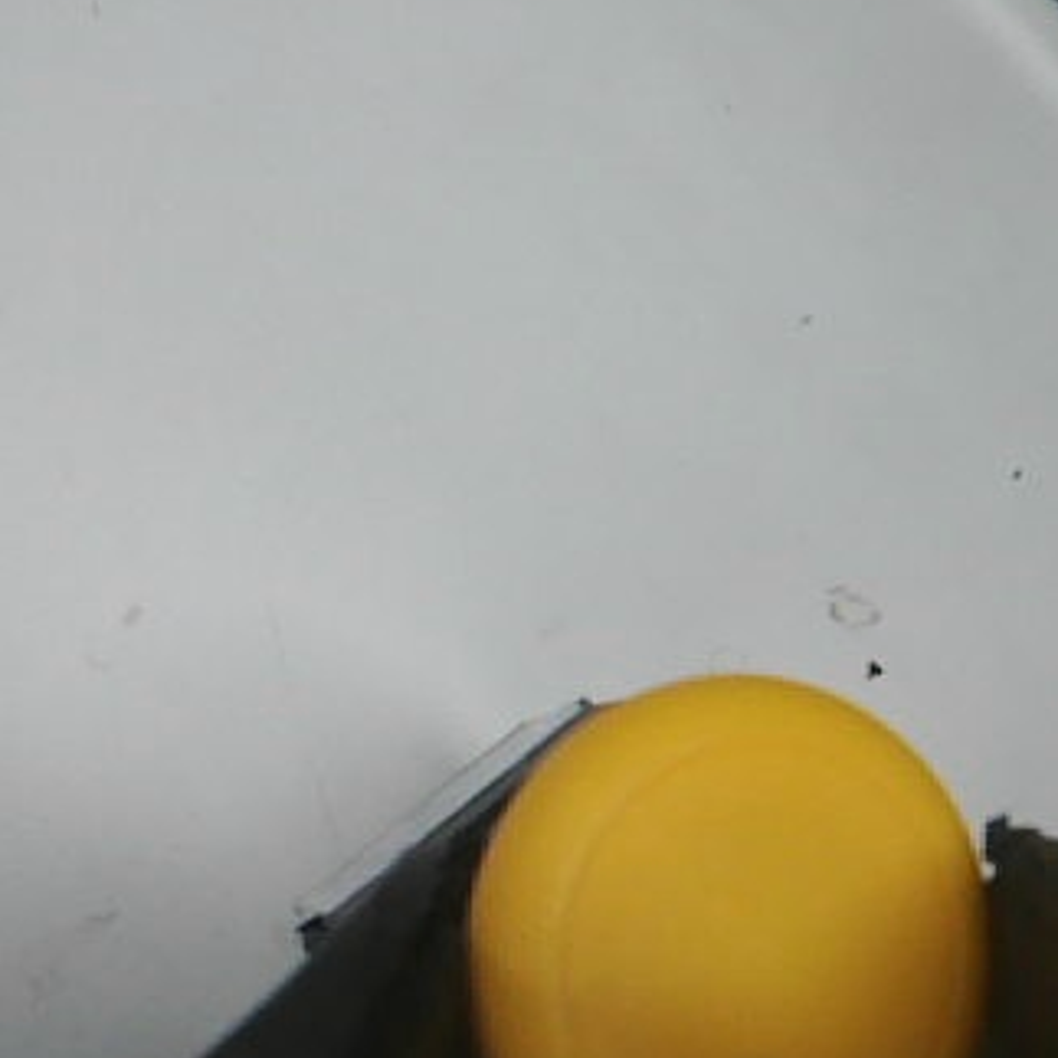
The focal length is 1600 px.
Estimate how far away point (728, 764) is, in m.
0.115
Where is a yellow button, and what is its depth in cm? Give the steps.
Location: (725, 915)
Edges: (473, 964), (984, 964)
Apparent span = 984 - 473 = 511 px
Real span ≈ 3.7 cm
Distance from the camera = focal length × real span / apparent span = 1600 × 3.7 / 511 = 11.6 cm
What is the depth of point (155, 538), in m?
0.213
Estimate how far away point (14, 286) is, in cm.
21.3
